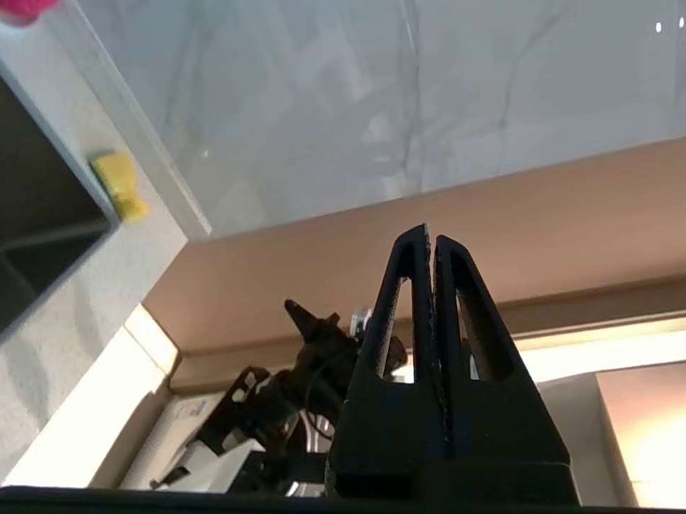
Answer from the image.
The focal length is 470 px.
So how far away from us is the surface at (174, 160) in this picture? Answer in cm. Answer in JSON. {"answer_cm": 77.7}
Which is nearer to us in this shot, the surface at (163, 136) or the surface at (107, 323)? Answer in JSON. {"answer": "surface at (107, 323)"}
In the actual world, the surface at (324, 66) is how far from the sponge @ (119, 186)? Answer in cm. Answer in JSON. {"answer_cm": 35.1}
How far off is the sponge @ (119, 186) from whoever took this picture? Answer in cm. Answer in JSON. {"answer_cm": 71.8}
